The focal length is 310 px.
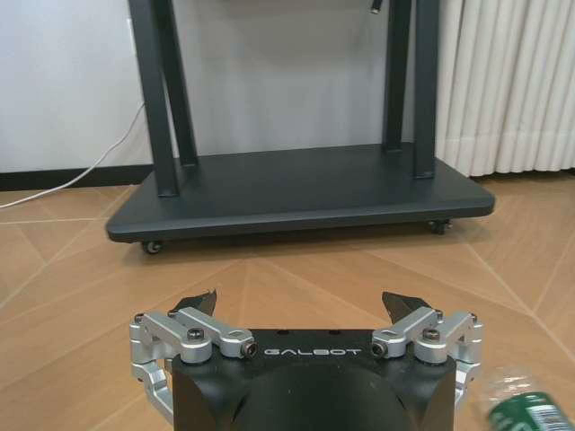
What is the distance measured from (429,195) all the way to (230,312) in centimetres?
37.9

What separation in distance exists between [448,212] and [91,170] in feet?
2.668

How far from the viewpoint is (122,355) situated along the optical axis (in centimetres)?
35.2

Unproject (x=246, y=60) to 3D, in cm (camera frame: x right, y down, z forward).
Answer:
(-8.3, -33.8, 67.6)

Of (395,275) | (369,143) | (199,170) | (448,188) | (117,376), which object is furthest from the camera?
(369,143)

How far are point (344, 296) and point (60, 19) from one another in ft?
2.586

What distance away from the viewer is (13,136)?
29.44 inches

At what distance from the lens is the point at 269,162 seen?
27.23 inches

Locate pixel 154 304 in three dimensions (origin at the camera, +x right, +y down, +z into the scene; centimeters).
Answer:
(-17.8, 12.4, 41.9)

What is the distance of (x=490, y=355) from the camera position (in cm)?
34.3

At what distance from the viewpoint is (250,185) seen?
59.2cm

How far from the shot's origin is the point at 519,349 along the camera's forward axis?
35.5cm

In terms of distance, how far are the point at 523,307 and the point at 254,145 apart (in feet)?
1.979

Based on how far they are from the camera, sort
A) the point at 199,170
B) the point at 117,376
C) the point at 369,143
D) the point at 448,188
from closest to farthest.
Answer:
the point at 117,376, the point at 448,188, the point at 199,170, the point at 369,143

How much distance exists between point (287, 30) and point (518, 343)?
67.4cm

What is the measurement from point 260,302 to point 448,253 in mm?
322

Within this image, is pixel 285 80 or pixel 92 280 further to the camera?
pixel 285 80

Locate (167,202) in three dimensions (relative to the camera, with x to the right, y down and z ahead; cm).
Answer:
(-20.2, -2.0, 53.5)

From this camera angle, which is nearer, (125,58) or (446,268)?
(446,268)

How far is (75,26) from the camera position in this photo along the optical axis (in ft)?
2.117

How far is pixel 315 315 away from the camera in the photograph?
395mm

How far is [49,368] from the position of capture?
13.40 inches

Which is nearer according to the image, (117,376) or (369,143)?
(117,376)
